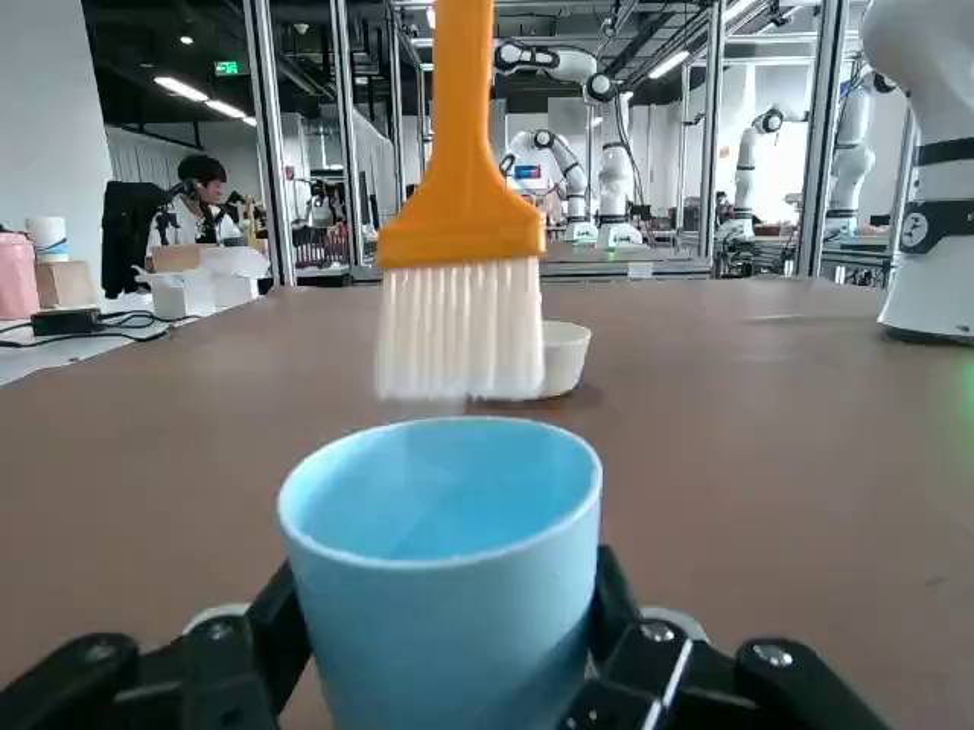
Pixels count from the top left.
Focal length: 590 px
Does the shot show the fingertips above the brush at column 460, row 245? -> nope
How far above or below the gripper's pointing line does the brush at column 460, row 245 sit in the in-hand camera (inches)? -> up: 3.3
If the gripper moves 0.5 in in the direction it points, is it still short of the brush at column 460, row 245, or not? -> yep
